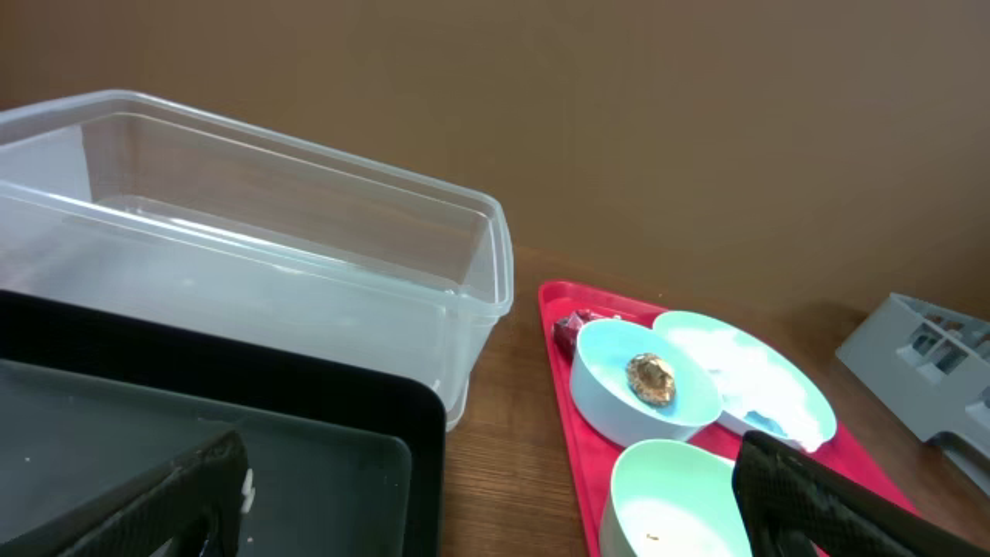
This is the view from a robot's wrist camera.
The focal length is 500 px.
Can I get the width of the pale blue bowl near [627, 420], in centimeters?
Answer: 10.6 cm
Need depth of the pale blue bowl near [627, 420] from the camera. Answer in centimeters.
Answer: 34.9 cm
